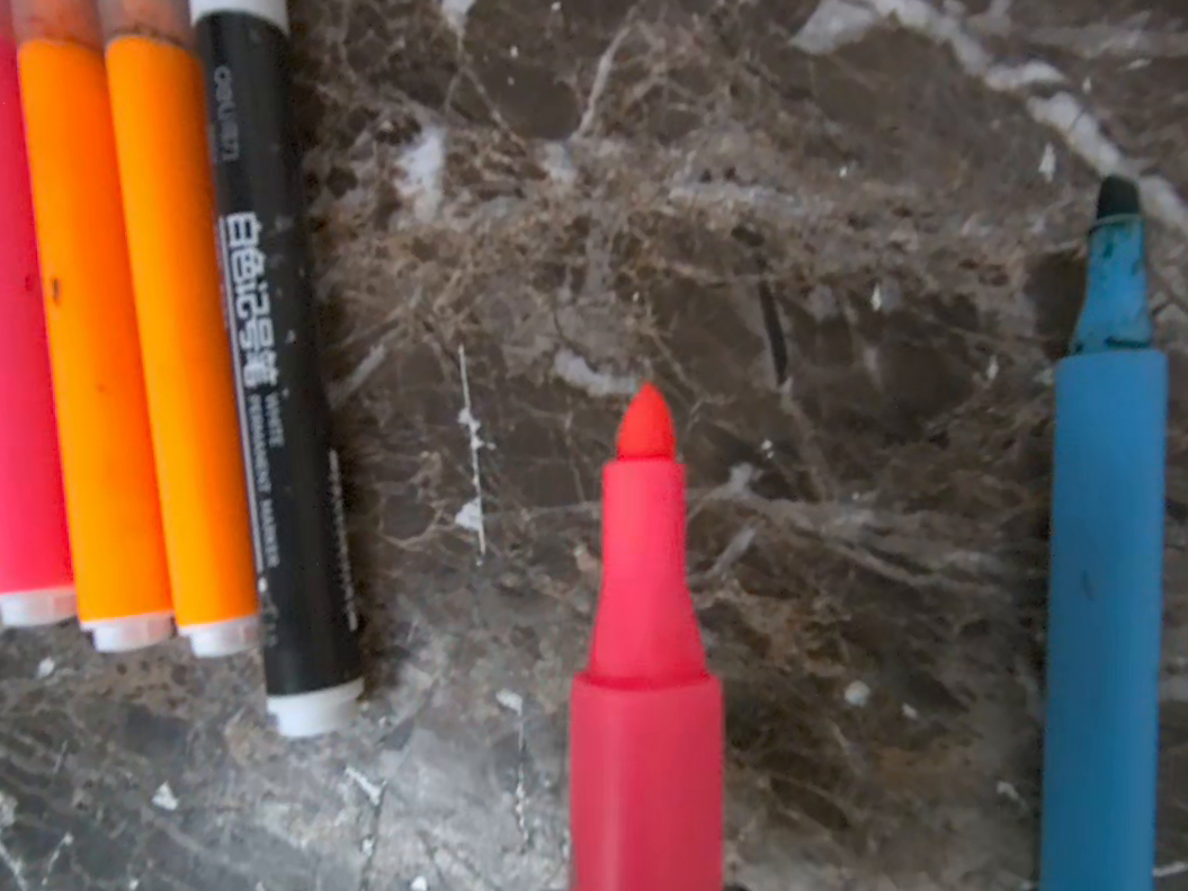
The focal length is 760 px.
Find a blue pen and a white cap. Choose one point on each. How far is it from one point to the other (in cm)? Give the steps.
Blue pen: at (1108, 431), depth ≈ 11.3 cm
White cap: at (312, 713), depth ≈ 12.7 cm
Difference in the image plane ≈ 13.2 cm
Depth difference = 12.7 - 11.3 = 1.4 cm
Distance = √(difference in the image plane² + depth difference²) = √(13.2² + 1.4²) = 13.3 cm
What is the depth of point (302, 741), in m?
0.142
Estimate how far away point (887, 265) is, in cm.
12.8
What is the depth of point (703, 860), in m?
0.077
